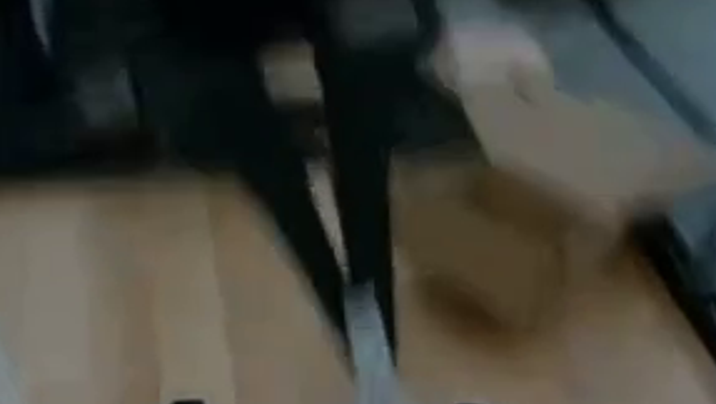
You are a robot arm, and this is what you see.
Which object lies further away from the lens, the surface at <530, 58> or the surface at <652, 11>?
The surface at <652, 11>
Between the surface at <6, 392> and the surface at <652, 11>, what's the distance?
241.0 cm
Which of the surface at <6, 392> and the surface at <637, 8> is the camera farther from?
The surface at <637, 8>
